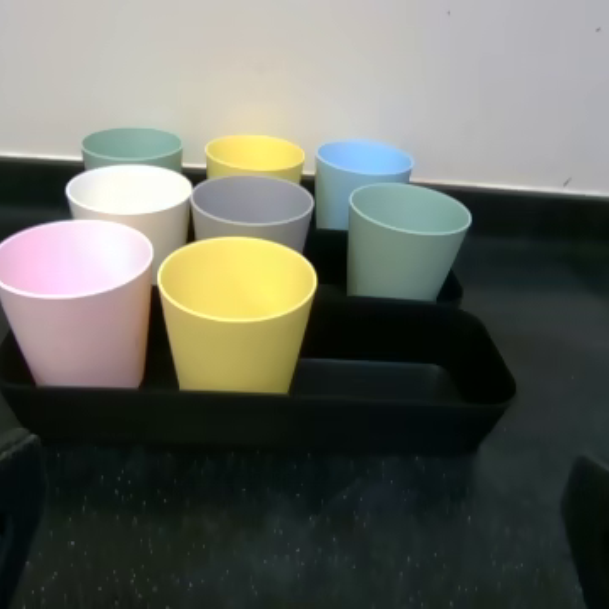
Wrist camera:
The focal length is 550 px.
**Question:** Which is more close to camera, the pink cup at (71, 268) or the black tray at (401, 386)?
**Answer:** The pink cup

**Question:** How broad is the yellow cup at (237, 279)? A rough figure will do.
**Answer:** 7cm

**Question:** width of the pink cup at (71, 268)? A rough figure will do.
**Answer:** 7cm

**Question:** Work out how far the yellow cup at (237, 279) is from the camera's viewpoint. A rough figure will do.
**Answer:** 31cm

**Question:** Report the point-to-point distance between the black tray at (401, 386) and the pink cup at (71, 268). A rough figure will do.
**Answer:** 21cm

